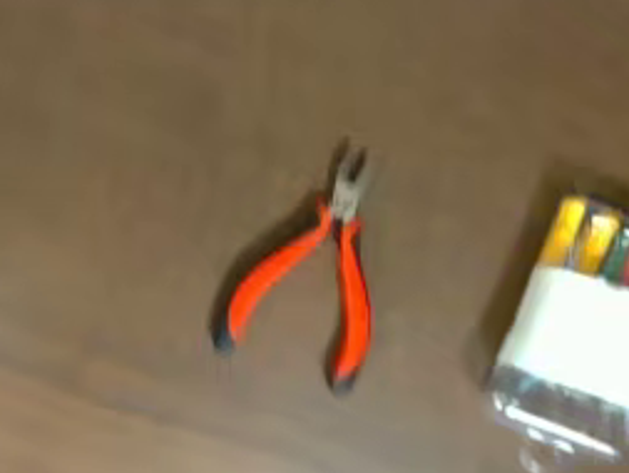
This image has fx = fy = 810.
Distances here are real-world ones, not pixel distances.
1. What's the distance between point (162, 105) and point (533, 302)? Answer in a sentence.
A straight line from point (162, 105) to point (533, 302) would be 19.4 cm long.
2. what depth is point (160, 319) at
Answer in a sentence.
The depth of point (160, 319) is 37.6 cm.
3. Judging from the image, how far is point (212, 90) from point (160, 319)? Answer in a sentence.
In the real scene, point (212, 90) and point (160, 319) are separated by 11.0 cm, point to point.
